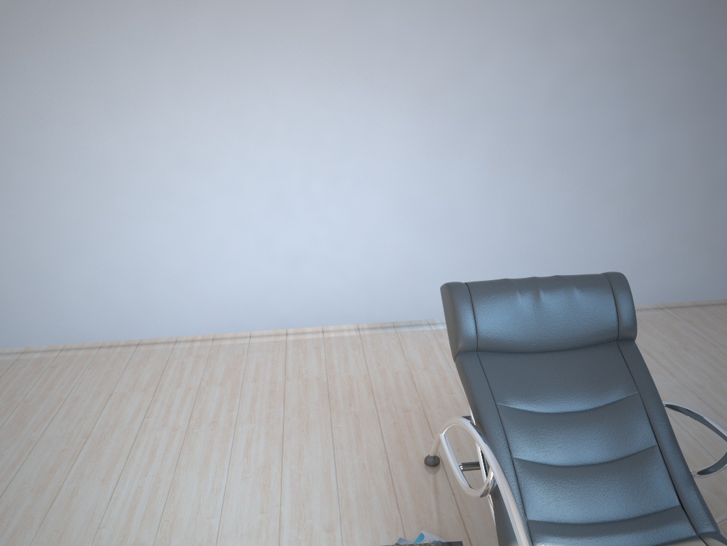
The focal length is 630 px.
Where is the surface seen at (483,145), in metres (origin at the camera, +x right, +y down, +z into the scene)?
(0.77, -0.82, 4.04)

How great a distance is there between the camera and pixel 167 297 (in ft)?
13.7

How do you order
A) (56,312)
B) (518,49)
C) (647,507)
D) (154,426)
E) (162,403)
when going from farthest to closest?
(56,312), (518,49), (162,403), (154,426), (647,507)

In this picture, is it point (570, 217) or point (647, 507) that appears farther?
point (570, 217)

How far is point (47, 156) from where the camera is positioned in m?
3.80

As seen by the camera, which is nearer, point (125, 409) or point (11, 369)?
point (125, 409)

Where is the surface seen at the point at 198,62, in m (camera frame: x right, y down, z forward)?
(-0.97, -1.24, 3.71)

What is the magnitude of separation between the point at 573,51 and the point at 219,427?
3.06 m

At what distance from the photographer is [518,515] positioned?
5.56ft

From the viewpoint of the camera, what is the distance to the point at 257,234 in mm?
4087

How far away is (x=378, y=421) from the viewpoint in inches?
130

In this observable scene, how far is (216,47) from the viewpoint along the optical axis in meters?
3.69

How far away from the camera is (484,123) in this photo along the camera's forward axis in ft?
13.1

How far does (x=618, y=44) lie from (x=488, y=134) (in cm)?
96

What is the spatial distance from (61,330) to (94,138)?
1.31m

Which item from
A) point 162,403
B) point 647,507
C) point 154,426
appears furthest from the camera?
point 162,403

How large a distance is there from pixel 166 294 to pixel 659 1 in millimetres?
3609

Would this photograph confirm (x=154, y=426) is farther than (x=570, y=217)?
No

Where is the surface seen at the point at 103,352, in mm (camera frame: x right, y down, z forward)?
(-1722, 524, 4167)

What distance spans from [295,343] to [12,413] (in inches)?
66.3

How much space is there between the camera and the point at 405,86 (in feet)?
12.7

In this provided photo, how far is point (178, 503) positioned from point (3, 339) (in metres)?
2.19

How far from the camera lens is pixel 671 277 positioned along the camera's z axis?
449 centimetres
